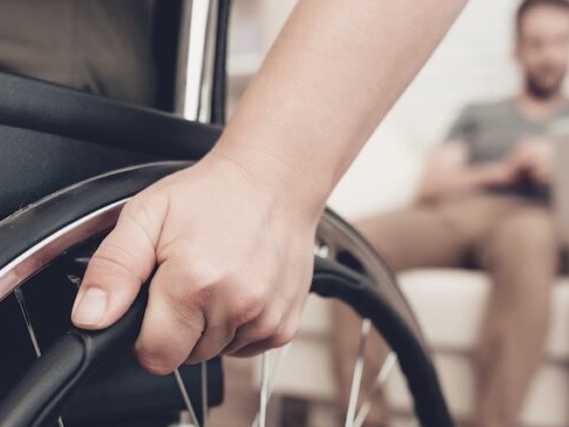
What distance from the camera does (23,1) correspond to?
0.46 m

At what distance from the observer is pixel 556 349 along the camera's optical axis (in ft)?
5.70

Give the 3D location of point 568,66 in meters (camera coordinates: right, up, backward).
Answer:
(0.81, 0.42, -2.38)

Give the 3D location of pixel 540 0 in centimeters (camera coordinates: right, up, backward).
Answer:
(71, 59, -232)

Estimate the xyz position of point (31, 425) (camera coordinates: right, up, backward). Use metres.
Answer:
(-0.10, -0.08, -0.30)

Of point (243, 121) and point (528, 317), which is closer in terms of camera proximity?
point (243, 121)

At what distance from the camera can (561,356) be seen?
5.70 ft

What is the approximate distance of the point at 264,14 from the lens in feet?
9.62

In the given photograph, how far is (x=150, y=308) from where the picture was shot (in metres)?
0.34

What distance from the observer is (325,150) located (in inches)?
15.5

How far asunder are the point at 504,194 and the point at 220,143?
6.23 feet

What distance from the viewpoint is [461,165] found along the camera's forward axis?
2.32 m

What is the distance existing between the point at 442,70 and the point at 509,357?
5.26 feet

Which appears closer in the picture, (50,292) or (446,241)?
(50,292)

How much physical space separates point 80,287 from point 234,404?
6.94 ft

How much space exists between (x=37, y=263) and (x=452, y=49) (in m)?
2.84

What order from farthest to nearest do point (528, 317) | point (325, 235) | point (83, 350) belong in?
1. point (528, 317)
2. point (325, 235)
3. point (83, 350)

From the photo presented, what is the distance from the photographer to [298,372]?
6.62ft

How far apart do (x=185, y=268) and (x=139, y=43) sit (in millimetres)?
237

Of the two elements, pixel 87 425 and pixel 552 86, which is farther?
pixel 552 86

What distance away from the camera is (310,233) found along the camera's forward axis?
0.40 metres

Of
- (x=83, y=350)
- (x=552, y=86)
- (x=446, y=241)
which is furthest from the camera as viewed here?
(x=552, y=86)

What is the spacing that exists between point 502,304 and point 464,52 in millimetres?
1490
